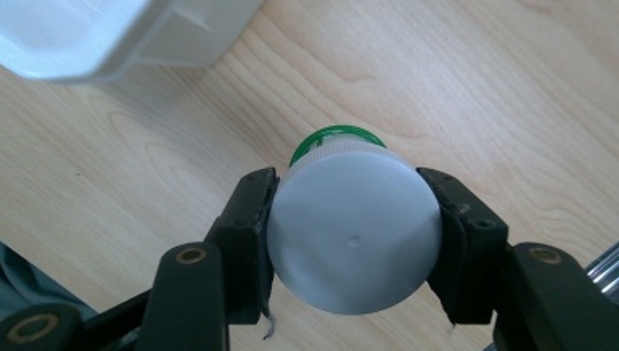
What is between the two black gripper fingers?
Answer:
A container with a round white lid is between the two black gripper fingers.
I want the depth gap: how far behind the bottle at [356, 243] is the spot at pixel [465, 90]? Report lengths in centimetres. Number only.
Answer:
12.9
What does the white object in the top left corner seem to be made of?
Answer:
It seems to be made of plastic.
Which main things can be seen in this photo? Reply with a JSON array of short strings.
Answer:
["black gripper fingers", "container with a round white lid", "white tray or tub", "tabletop with a wood grain"]
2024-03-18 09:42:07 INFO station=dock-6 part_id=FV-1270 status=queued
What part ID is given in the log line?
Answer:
The part ID in the log line is FV-1270.
